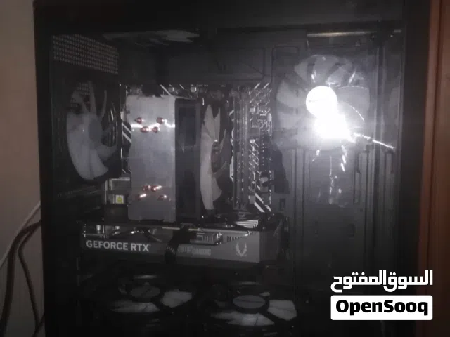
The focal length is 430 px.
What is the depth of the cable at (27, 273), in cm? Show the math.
Endpoints: (30, 225), (35, 336)
Physical size ≈ 14.2 cm
Apparent size = √((35 − 30)² + (336 − 225)²) = 111 px
Depth = focal length × physical size / apparent size = 430 × 14.2 / 111 = 55.0 cm
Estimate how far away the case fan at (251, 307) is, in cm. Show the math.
Endpoints: (206, 309), (296, 309)
Physical size ≈ 10.4 cm
Apparent size = 296 − 206 = 90 px
Depth = focal length × physical size / apparent size = 430 × 10.4 / 90 = 49.7 cm
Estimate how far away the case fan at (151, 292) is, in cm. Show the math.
Endpoints: (117, 294), (193, 294)
Physical size ≈ 9.2 cm
Apparent size = 193 − 117 = 76 px
Depth = focal length × physical size / apparent size = 430 × 9.2 / 76 = 52.1 cm
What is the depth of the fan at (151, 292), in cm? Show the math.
Endpoints: (111, 299), (192, 299)
Physical size ≈ 9.8 cm
Apparent size = 192 − 111 = 81 px
Depth = focal length × physical size / apparent size = 430 × 9.8 / 81 = 52.0 cm
